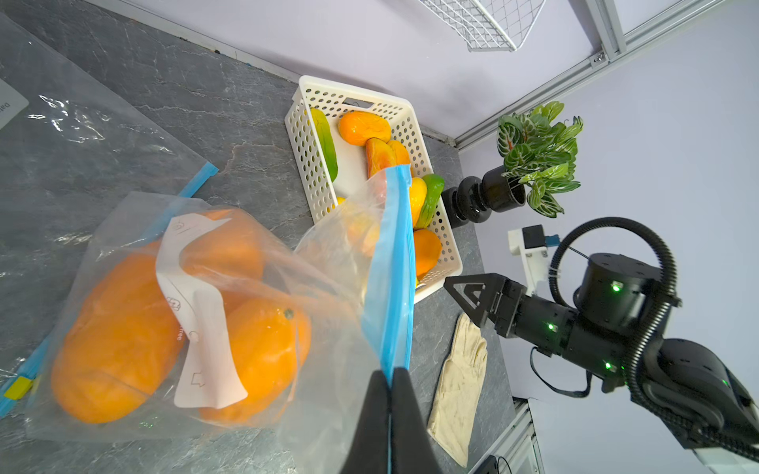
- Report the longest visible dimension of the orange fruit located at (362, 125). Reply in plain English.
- Physically, the orange fruit located at (362, 125) is about 102 mm in length.
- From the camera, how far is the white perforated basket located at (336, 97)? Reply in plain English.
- The distance between the lens and the white perforated basket located at (336, 97) is 424 mm.
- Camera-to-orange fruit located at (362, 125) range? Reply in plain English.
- The orange fruit located at (362, 125) appears at a camera distance of 480 mm.
